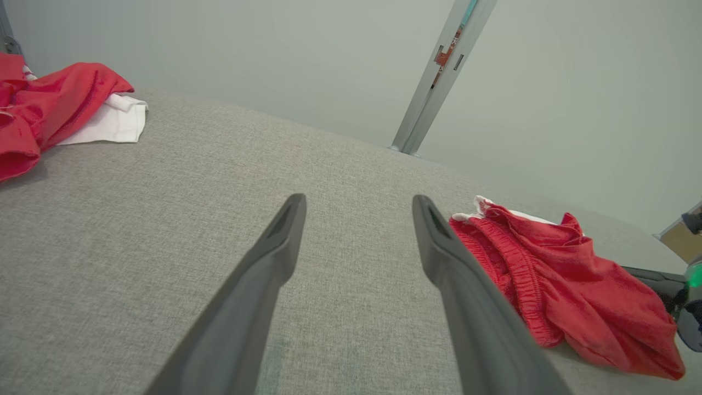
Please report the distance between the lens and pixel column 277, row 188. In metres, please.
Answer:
It's roughly 0.256 m from the lens.
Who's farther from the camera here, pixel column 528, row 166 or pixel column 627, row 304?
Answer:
I think pixel column 528, row 166.
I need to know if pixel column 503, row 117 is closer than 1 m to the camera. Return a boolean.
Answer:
true
